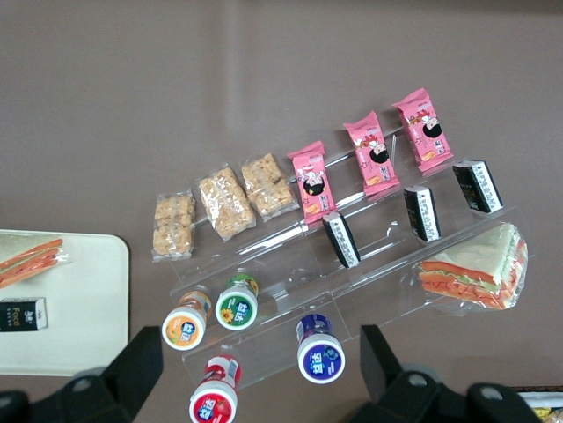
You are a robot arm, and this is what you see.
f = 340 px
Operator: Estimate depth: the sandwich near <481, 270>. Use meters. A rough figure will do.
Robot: 0.39
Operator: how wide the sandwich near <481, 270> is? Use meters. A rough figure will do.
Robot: 0.11
